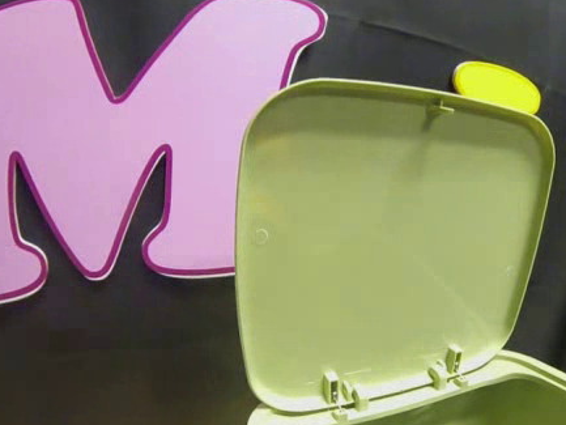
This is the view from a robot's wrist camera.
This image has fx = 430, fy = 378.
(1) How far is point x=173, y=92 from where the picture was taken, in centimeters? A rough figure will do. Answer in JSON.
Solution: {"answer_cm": 36}
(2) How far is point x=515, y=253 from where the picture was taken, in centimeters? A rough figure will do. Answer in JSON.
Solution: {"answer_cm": 24}
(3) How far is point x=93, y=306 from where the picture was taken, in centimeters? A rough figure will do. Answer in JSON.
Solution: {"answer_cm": 36}
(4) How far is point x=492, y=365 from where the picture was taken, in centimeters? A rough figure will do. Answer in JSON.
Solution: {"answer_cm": 23}
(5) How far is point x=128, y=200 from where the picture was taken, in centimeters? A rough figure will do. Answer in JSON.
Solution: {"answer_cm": 36}
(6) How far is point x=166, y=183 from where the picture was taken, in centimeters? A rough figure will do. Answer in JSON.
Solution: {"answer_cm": 37}
